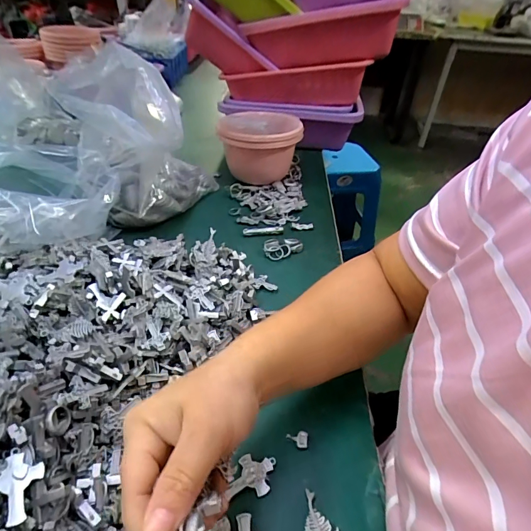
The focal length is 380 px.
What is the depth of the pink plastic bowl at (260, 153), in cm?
65.6
